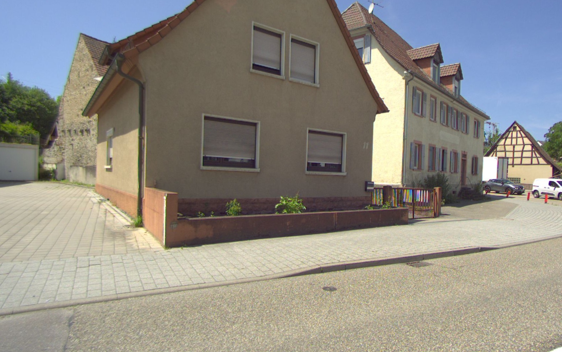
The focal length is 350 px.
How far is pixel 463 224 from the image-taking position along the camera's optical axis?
11.4 m

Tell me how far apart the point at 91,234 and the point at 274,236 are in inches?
149

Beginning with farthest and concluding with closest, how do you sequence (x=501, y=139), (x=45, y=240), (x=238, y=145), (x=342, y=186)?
(x=501, y=139) → (x=342, y=186) → (x=238, y=145) → (x=45, y=240)

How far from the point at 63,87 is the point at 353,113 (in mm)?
23050

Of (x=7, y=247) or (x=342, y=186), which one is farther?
(x=342, y=186)

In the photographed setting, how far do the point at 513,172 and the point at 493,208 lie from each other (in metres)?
32.8

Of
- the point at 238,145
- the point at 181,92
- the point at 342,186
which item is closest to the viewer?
the point at 181,92

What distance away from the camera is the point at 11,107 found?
70725 millimetres

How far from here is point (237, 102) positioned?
33.1ft

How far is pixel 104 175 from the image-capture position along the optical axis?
47.6ft

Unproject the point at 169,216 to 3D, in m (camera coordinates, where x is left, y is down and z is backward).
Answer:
(2.12, 0.74, -6.82)

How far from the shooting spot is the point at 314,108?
1159cm

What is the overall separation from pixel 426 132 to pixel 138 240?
1948 cm

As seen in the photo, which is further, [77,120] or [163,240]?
[77,120]

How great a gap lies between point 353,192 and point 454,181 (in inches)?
676

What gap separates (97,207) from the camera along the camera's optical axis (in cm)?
1103

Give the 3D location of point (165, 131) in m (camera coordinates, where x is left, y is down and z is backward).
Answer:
(2.89, -1.07, -9.04)

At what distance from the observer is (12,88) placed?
71897 millimetres

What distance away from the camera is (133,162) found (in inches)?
376

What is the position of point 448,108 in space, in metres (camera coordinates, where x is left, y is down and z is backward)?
(-12.41, -4.78, -25.02)

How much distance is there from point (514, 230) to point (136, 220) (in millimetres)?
10995

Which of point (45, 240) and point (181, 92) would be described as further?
point (181, 92)

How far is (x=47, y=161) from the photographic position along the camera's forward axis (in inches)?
1078
